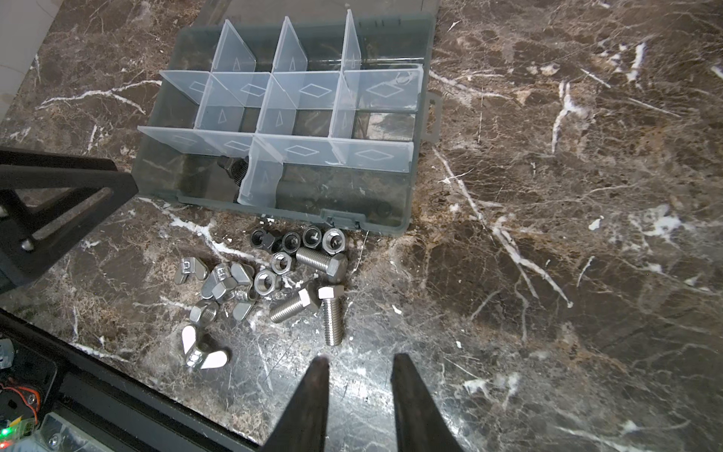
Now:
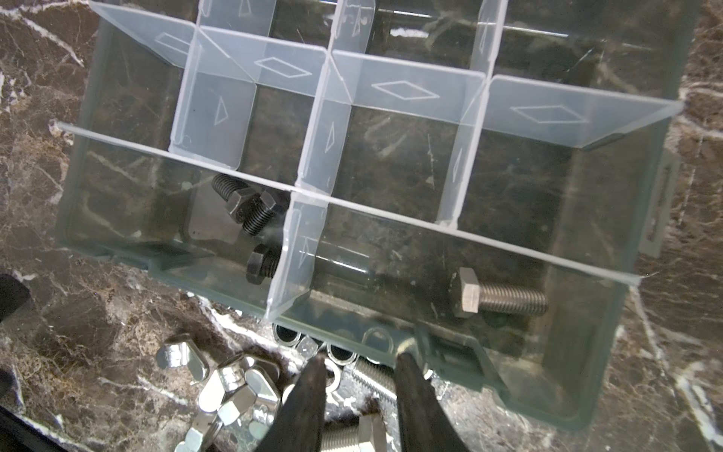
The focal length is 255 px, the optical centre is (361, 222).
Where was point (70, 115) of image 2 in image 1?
[134, 141]
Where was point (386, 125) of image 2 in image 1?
[317, 117]
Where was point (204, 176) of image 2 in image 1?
[212, 161]
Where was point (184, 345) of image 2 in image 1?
[192, 258]
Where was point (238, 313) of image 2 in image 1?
[229, 240]
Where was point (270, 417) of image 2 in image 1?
[246, 294]
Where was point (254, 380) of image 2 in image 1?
[237, 271]
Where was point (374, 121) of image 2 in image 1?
[310, 116]
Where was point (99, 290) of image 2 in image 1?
[140, 243]
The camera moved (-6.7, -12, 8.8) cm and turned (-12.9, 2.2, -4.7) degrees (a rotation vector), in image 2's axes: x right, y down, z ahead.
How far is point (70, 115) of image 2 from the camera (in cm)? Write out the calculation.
In image 1: (134, 141)
Lens distortion: small
Without the rotation = (134, 141) rotated by (12.9, -2.2, 4.7) degrees = (98, 44)
Disparity in y = 44 - 115 = -71 px
Pixels from centre = 44 - 222 = -178 px
Depth = (focal length × move down - pixels from centre × move ahead) / disparity = (255 × (-12) - (-178) × 8.8) / (-71) = (-3060 - (-1566.4)) / (-71) = -1493.6 / (-71) = 21.0 cm
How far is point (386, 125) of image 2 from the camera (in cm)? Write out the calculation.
In image 1: (317, 117)
Lens distortion: small
Without the rotation = (317, 117) rotated by (12.9, -2.2, 4.7) degrees = (313, 36)
Disparity in y = 36 - 125 = -89 px
Pixels from centre = 36 - 222 = -186 px
Depth = (focal length × move down - pixels from centre × move ahead) / disparity = (255 × (-12) - (-186) × 8.8) / (-89) = (-3060 - (-1636.8)) / (-89) = -1423.2 / (-89) = 16.0 cm
